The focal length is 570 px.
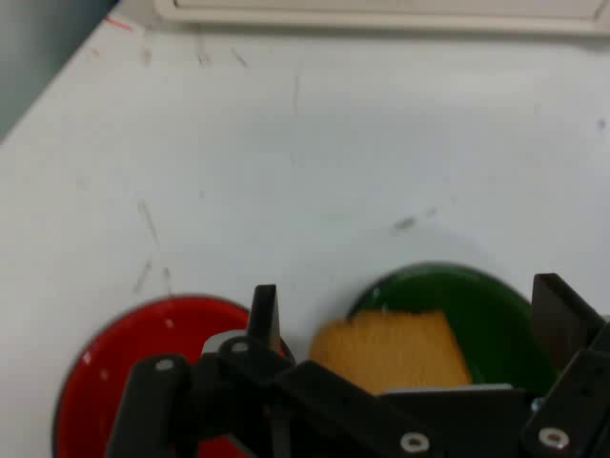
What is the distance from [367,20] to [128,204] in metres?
0.28

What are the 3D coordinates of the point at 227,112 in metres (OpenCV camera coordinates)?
(-0.076, -0.114, 0.564)

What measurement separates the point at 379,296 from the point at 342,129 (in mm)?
190

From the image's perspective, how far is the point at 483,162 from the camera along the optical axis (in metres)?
0.54

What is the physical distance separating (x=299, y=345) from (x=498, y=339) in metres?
0.15

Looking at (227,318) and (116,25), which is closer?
(227,318)

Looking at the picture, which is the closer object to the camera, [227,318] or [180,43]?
[227,318]

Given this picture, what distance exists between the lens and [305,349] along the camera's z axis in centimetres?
45.5

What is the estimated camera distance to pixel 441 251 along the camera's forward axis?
0.50 meters

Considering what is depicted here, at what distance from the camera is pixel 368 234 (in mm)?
504

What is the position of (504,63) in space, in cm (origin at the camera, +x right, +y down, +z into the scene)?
(20.4, -16.9, 59.6)

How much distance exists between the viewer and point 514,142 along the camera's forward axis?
0.55 meters

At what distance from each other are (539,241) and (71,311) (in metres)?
0.40

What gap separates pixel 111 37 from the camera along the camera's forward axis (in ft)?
1.99

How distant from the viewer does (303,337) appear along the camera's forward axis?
1.509 feet

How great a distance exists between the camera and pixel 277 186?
52.5 centimetres

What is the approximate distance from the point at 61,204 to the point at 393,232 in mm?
293

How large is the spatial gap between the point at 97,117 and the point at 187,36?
13.3 centimetres

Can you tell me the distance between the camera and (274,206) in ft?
1.69

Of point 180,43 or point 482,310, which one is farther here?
point 180,43

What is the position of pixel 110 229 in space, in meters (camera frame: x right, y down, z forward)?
(-0.169, 0.001, 0.501)
